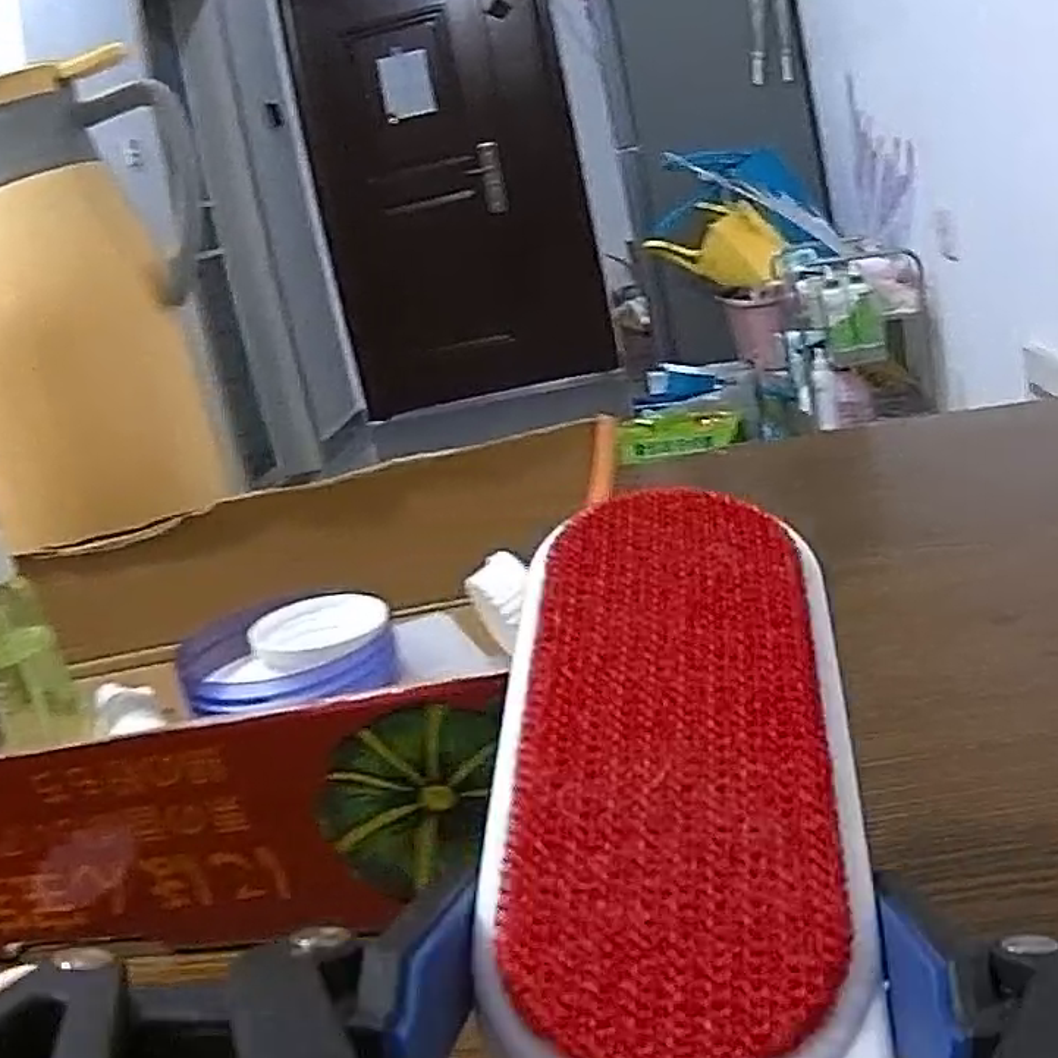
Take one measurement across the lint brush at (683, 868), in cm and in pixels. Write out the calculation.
True size ≈ 4.8 cm
Edge pixels: (478, 894), (866, 845)
Size in pixels = √((866 - 478)² + (894 - 845)²) = 391 px
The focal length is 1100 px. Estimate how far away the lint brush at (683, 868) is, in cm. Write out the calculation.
Distance from the camera = focal length · true size / size in pixels = 1100 · 4.8 / 391 = 13.5 cm
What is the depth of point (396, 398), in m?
4.72
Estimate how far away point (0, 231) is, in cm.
45.5
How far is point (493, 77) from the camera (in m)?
4.18
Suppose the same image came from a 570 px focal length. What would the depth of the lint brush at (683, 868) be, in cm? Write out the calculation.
Distance from the camera = focal length · true size / size in pixels = 570 · 4.8 / 391 = 7.0 cm
